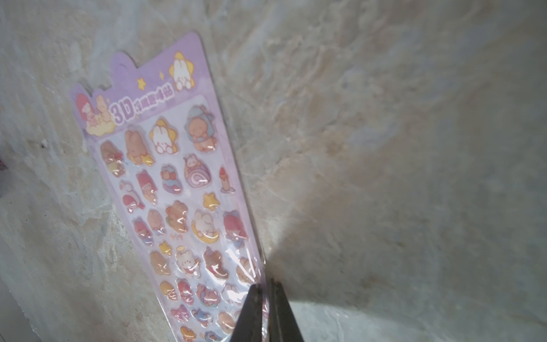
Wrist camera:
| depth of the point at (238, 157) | 8 cm |
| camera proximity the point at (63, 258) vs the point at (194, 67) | The point at (194, 67) |
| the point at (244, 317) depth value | 7 cm |
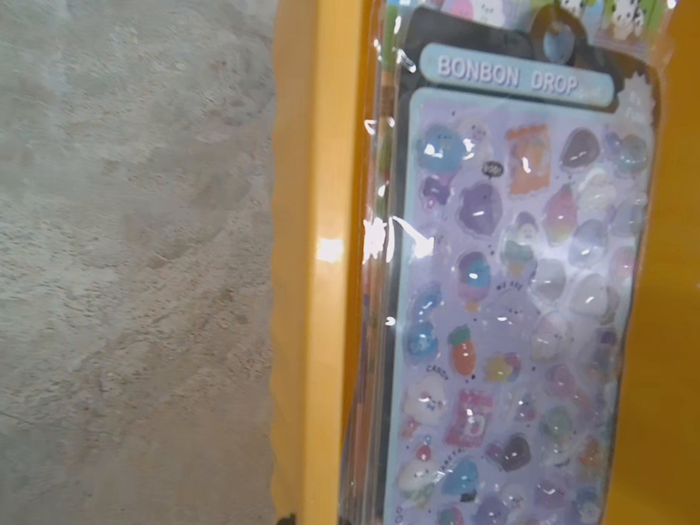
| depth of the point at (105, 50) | 21 cm |
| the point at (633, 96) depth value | 16 cm |
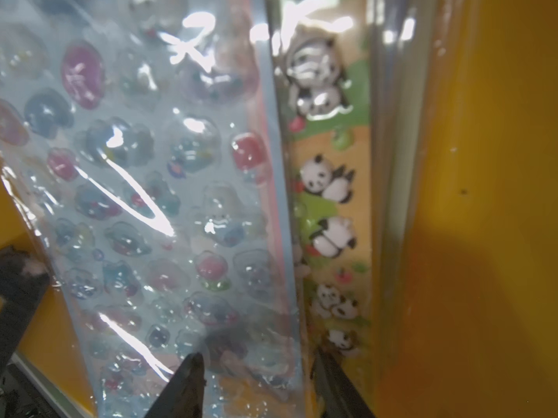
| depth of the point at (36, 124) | 7 cm |
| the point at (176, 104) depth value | 7 cm |
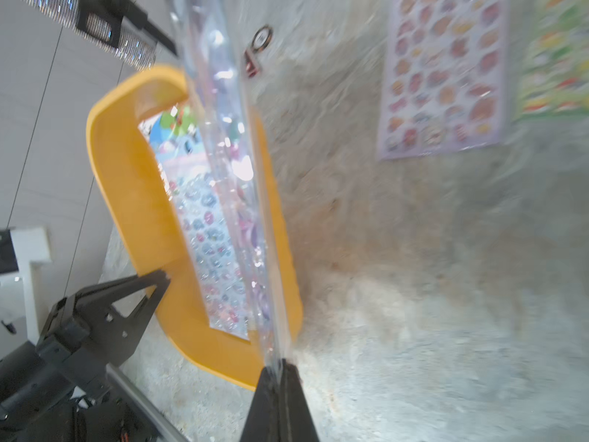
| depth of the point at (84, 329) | 19 cm |
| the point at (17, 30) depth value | 47 cm |
